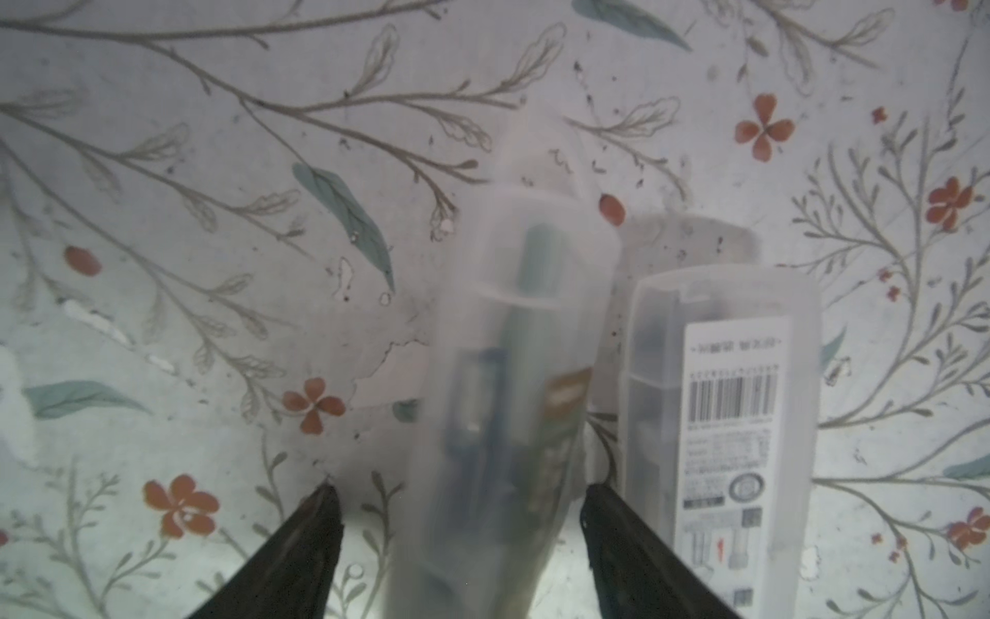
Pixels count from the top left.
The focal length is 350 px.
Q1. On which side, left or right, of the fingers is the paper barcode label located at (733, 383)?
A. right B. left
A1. A

